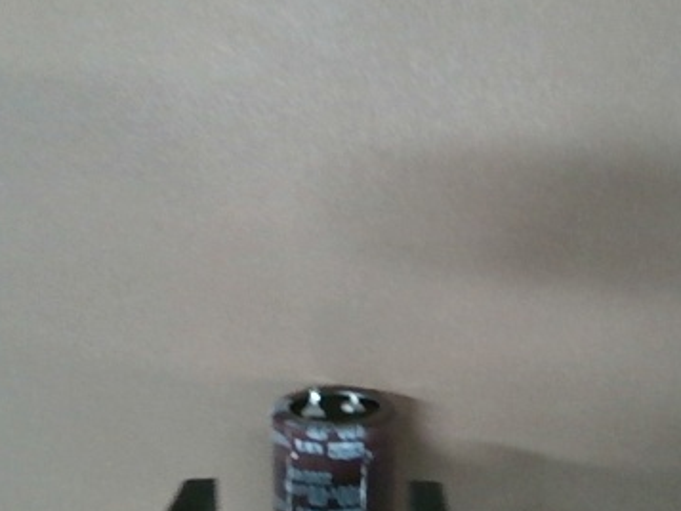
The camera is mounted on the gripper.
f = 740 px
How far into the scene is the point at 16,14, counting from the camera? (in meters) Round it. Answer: 0.20 meters
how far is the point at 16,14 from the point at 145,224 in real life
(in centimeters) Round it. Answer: 7 centimeters
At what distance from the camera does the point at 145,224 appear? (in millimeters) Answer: 199 millimeters
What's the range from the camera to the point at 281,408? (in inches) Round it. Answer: 7 inches
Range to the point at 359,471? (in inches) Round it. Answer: 6 inches
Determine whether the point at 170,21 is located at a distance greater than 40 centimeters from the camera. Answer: no
